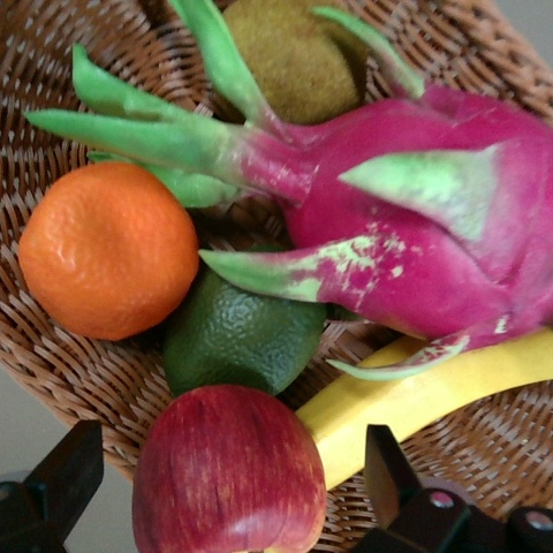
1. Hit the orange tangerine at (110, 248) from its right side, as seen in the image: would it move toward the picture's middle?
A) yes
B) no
B
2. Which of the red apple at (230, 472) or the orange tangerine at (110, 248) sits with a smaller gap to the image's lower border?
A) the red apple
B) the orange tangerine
A
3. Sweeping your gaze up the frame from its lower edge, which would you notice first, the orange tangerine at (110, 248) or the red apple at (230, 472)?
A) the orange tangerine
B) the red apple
B
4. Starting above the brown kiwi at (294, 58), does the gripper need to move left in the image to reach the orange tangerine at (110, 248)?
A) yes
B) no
A
